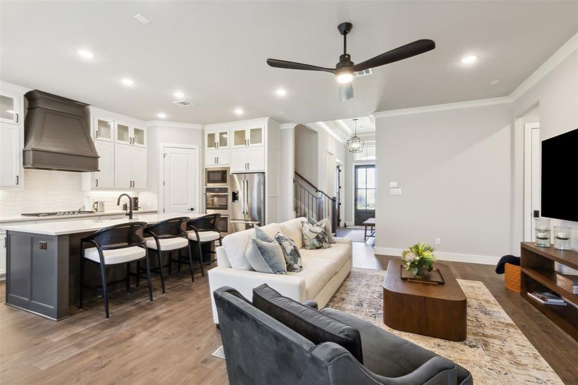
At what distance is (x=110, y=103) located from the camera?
5082 mm

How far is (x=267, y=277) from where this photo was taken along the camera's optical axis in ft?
8.00

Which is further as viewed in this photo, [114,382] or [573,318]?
[573,318]

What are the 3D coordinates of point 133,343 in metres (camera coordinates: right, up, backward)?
(-1.31, -1.27, -2.34)

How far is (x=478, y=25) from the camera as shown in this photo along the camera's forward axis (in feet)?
8.84

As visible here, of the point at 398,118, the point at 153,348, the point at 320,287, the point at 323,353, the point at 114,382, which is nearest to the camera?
the point at 323,353

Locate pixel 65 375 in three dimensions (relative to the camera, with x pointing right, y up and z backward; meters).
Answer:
(-1.54, -1.27, -1.93)

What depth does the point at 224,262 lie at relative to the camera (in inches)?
108

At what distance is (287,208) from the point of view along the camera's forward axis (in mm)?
6516

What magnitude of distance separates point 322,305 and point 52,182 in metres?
5.37

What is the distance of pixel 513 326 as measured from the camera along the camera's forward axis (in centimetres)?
261

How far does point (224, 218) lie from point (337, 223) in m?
4.65

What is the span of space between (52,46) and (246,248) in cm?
310

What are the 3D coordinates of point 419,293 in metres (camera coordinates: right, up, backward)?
(1.14, -0.88, -2.43)

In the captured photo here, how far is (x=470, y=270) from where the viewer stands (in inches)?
177

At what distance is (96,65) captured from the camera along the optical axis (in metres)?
3.53

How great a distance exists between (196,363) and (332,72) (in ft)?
9.14

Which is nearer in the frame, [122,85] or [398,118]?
[122,85]

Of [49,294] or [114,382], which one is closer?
[114,382]

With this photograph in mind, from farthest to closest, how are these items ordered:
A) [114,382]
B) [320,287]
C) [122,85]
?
[122,85], [320,287], [114,382]

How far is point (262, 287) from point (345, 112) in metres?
4.89

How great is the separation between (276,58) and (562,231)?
3.74 m

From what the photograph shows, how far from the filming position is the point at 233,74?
3.85 m
